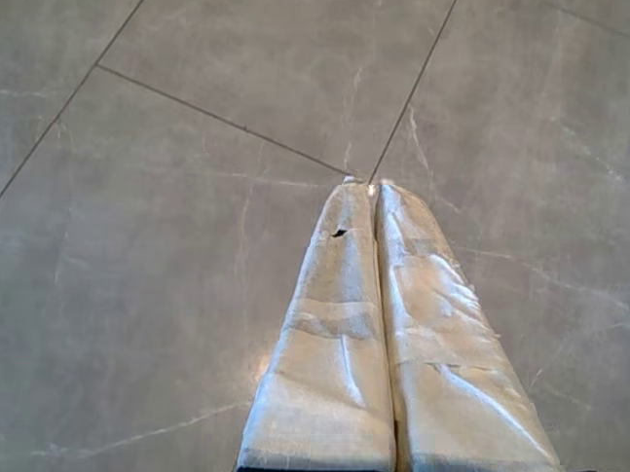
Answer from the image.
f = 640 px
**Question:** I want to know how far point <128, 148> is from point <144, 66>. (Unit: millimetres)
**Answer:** About 134 millimeters

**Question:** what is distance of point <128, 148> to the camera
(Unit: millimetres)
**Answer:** About 852 millimeters

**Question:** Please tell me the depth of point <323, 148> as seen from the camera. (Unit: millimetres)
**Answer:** About 876 millimeters

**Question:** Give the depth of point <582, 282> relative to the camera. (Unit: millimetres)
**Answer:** About 833 millimeters

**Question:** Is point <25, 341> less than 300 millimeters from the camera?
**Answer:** No

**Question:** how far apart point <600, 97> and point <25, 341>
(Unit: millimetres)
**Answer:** About 863 millimeters

